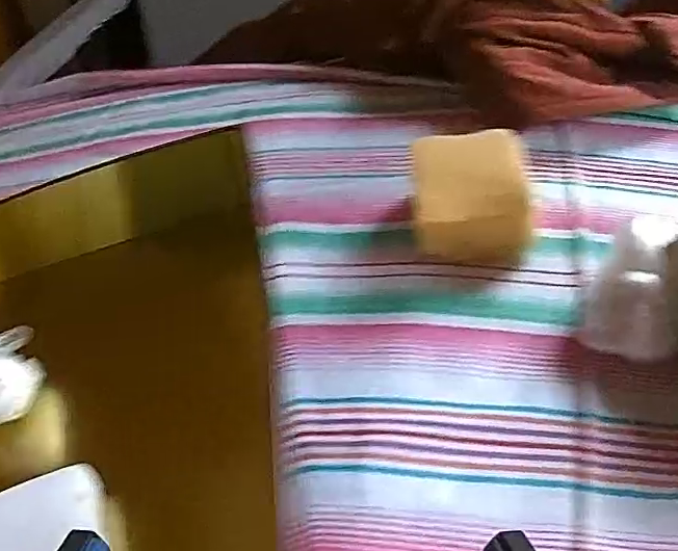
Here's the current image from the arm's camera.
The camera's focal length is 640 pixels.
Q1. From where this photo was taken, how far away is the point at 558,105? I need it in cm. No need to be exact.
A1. 34 cm

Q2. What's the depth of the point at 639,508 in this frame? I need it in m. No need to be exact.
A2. 0.19 m

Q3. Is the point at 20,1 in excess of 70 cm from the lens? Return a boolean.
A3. true

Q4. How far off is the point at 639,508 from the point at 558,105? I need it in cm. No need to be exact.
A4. 23 cm

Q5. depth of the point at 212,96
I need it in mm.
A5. 477 mm

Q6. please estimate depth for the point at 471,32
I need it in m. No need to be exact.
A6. 0.37 m

